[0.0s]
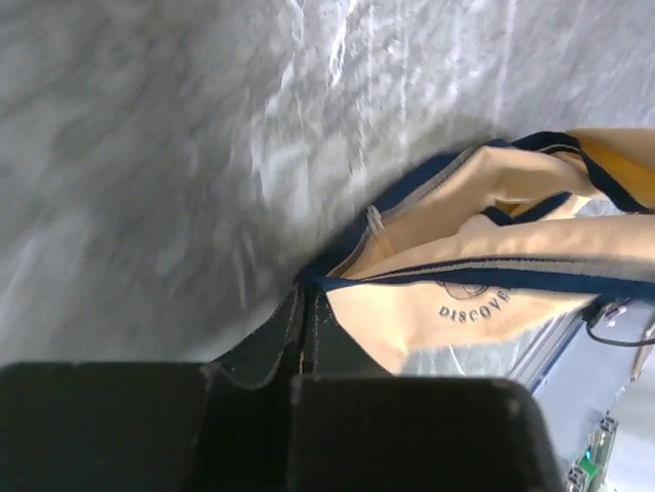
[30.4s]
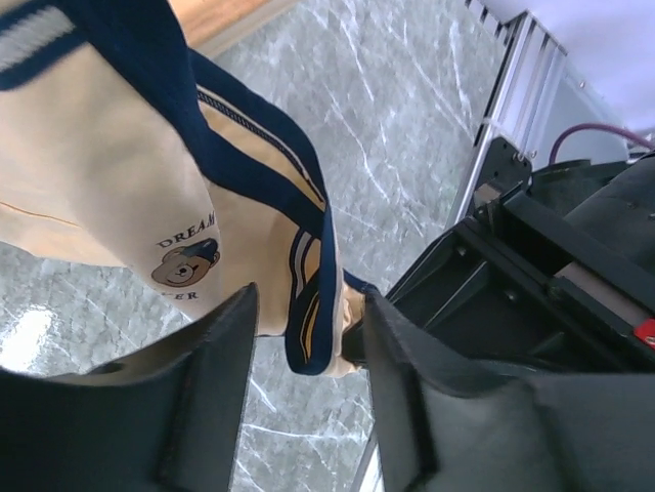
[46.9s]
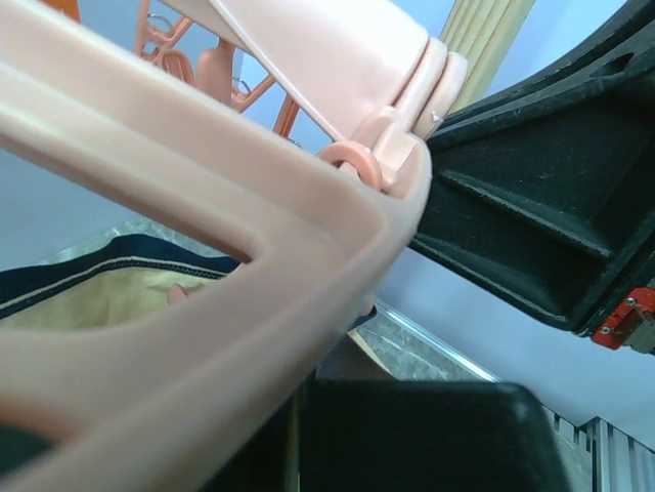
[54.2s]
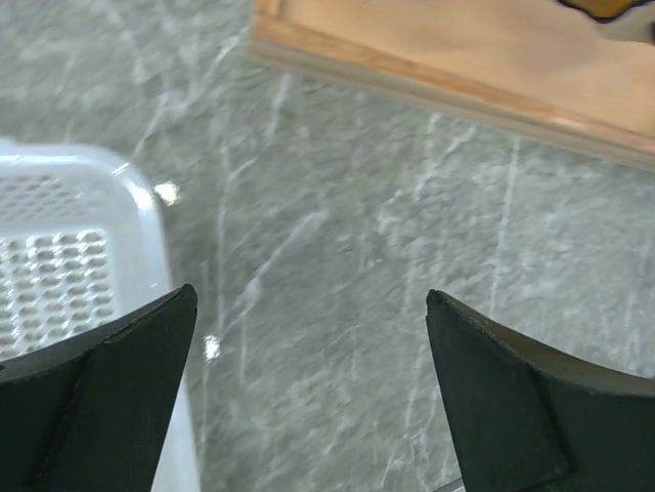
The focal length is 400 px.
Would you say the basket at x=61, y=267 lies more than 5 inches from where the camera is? yes
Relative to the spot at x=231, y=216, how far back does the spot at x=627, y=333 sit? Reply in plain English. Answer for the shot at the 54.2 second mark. 6.6 inches more distance.
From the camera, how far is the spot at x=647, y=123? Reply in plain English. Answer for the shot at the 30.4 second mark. Its depth is about 24.1 inches.
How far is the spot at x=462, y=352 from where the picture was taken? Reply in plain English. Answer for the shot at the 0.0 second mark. Depth: 11.0 inches.
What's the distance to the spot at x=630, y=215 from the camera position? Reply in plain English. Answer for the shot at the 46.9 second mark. Estimated at 3.7 inches.
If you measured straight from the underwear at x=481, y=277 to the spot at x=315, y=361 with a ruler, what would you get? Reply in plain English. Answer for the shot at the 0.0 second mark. It comes to 3.3 inches.
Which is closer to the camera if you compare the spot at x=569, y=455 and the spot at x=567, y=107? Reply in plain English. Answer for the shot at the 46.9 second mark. The spot at x=567, y=107, I think.
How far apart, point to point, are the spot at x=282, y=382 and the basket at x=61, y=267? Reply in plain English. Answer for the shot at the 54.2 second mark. Roughly 7.8 inches in a straight line.
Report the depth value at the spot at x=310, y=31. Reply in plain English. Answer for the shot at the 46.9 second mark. Close to 4.0 inches.
